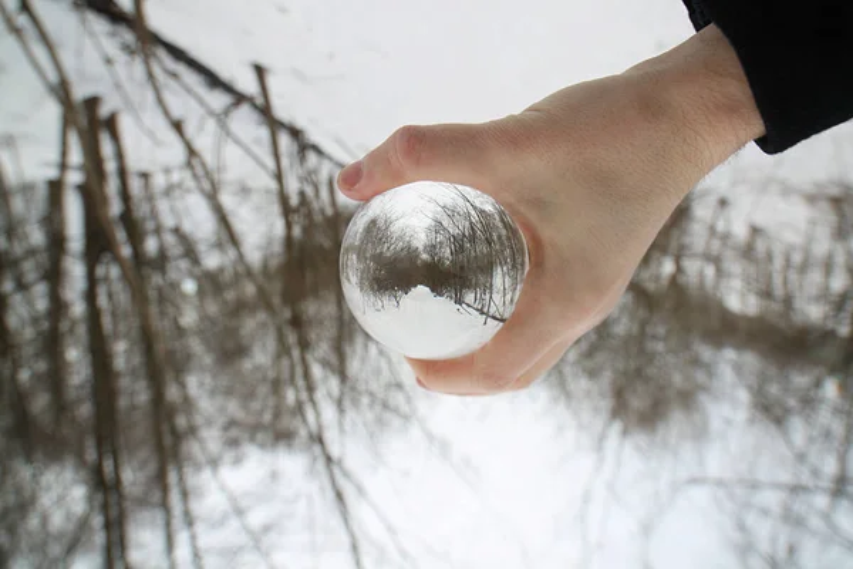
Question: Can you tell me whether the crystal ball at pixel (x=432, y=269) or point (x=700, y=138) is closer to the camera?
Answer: the crystal ball at pixel (x=432, y=269)

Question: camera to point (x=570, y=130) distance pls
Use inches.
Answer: 15.3 in from the camera.

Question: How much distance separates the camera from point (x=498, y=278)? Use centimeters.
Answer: I'd say 34.9 cm.

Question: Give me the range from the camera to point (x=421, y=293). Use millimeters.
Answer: I'd estimate 335 mm.

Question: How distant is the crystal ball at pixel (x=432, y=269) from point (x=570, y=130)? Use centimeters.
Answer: Roughly 11.0 cm.

